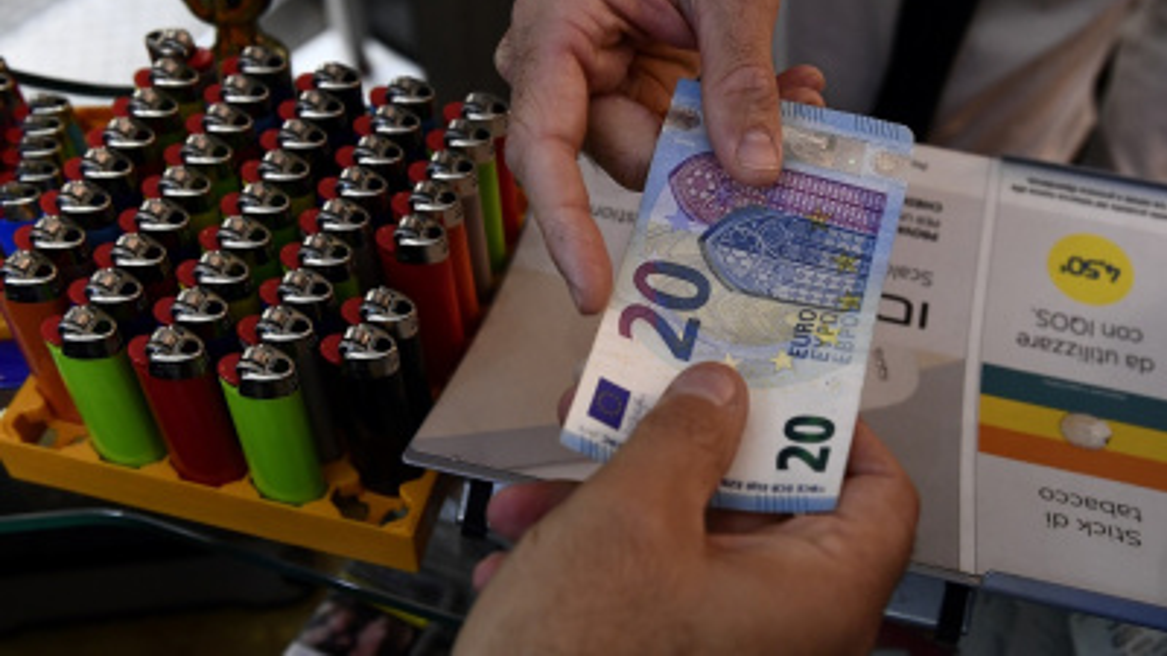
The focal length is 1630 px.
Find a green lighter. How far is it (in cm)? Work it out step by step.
Location: (272, 424)
Opposite edges: (246, 351), (301, 502)
Size in the image = √((301 - 246)² + (502 - 351)²) = 161 px
True size ≈ 5.4 cm
Distance = focal length × true size / size in the image = 1630 × 5.4 / 161 = 54.7 cm
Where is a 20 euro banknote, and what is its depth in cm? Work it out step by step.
Location: (754, 298)
Opposite edges: (716, 502), (815, 109)
Size in the image = √((815 - 716)² + (502 - 109)²) = 405 px
True size ≈ 14.0 cm
Distance = focal length × true size / size in the image = 1630 × 14.0 / 405 = 56.3 cm
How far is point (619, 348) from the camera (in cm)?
54.3
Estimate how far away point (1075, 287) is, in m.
0.624
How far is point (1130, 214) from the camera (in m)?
0.639
